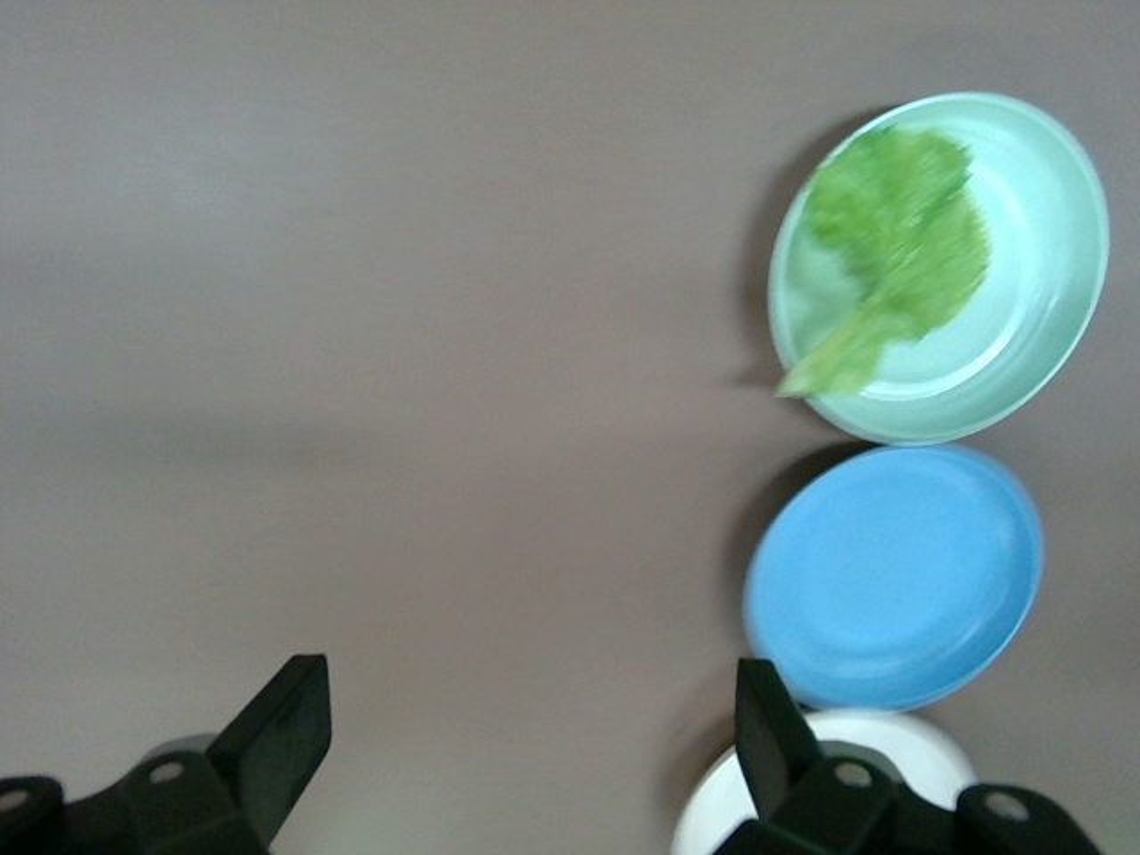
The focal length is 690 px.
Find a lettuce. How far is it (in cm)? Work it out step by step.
Location: (887, 205)
Edge pixels: (877, 366), (911, 130)
Apparent size = √((911 - 877)² + (366 - 130)²) = 238 px
Real size ≈ 13.3 cm
Distance = focal length · real size / apparent size = 690 · 13.3 / 238 = 38.6 cm
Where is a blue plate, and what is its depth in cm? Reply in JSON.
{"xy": [896, 574], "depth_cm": 47.8}
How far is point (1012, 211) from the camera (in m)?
0.41
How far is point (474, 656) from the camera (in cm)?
48.7
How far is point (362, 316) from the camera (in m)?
0.41
